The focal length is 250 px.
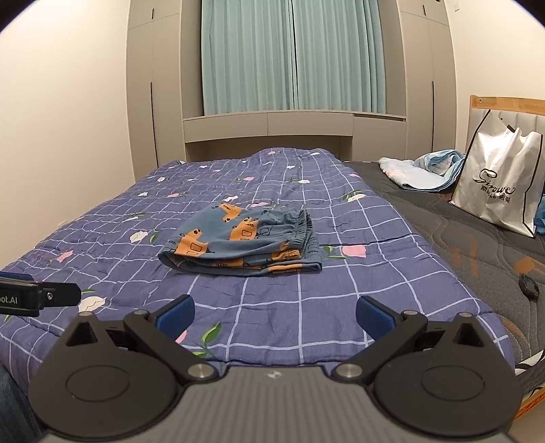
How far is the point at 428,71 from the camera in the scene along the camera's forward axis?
151.0 cm

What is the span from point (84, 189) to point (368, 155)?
2.186m

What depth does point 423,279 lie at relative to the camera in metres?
0.278

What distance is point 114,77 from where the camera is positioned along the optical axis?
1.501 m

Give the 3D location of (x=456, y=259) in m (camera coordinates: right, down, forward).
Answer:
(0.354, 0.045, 0.405)

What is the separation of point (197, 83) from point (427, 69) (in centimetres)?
212.1

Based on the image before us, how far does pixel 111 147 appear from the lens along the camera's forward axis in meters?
1.655

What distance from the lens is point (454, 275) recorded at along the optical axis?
269mm

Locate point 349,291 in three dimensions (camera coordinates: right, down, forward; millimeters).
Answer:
(88, 66, 290)

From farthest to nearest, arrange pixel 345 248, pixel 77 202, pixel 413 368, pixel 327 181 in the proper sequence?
pixel 77 202, pixel 327 181, pixel 345 248, pixel 413 368

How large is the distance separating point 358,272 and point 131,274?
0.355 metres

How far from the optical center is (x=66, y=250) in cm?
44.5

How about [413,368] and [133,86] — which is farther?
[133,86]

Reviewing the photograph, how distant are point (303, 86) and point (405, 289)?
2331 mm

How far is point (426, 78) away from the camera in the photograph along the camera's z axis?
1.543 meters

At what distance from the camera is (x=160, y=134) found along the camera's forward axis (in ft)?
6.197

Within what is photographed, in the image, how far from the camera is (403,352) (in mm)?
65

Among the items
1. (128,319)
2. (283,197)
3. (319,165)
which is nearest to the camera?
(128,319)

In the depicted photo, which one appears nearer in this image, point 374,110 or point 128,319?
point 128,319

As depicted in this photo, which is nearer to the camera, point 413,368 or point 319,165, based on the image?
point 413,368

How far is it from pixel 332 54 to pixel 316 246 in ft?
7.758

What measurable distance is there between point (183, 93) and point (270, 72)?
2.774ft

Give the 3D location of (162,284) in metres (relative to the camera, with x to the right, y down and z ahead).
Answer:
(-0.156, 0.066, 0.320)
